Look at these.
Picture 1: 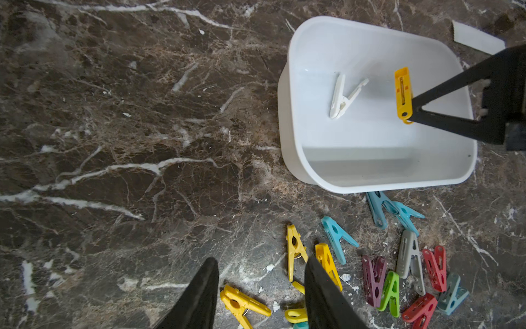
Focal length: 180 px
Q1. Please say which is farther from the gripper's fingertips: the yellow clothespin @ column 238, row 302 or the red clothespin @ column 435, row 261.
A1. the red clothespin

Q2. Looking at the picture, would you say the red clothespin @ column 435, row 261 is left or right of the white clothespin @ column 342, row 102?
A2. right

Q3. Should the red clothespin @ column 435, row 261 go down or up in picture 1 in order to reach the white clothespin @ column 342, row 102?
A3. up

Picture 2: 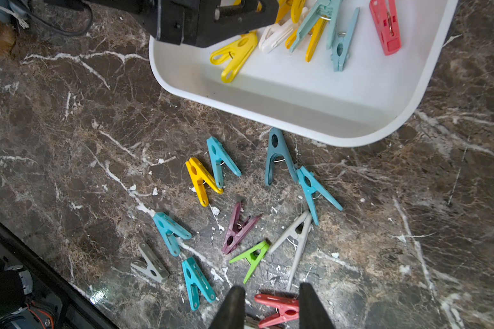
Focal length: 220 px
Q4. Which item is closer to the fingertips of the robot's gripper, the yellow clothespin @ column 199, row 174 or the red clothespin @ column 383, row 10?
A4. the yellow clothespin

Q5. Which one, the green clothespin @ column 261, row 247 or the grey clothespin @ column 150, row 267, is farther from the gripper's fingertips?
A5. the grey clothespin

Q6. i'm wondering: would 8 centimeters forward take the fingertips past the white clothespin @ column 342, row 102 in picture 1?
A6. no

